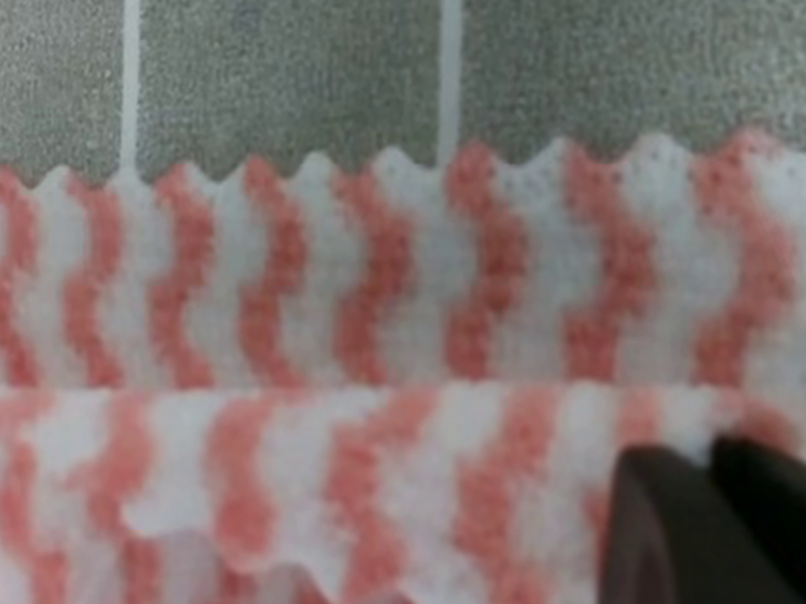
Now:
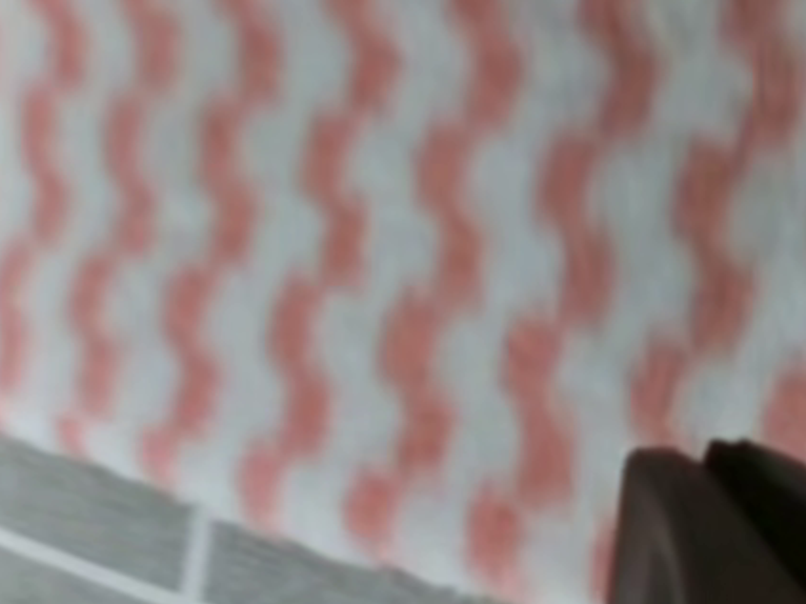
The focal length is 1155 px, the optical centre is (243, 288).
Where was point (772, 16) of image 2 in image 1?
[493, 350]
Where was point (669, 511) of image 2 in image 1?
on the gripper
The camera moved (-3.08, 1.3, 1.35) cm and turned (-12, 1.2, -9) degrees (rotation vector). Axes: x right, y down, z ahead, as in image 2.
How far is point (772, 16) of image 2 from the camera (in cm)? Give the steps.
In image 1: (493, 350)
Lens distortion: small
With the camera's turn undone = (493, 350) rotated by (12, -1.2, 9) degrees = (476, 145)
Shift in x = 476 - 772 = -296 px
Pixels from centre = 476 - 243 = 233 px
Depth = (focal length * move right - pixels from centre * move ahead) / shift = (1155 * (-3.08) - 233 * 1.35) / (-296) = (-3557.4 - 314.55) / (-296) = -3871.95 / (-296) = 13.1 cm
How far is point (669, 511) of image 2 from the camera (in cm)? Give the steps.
In image 1: it moves with the camera, so can't triangulate
Estimated depth ≈ 9.2 cm
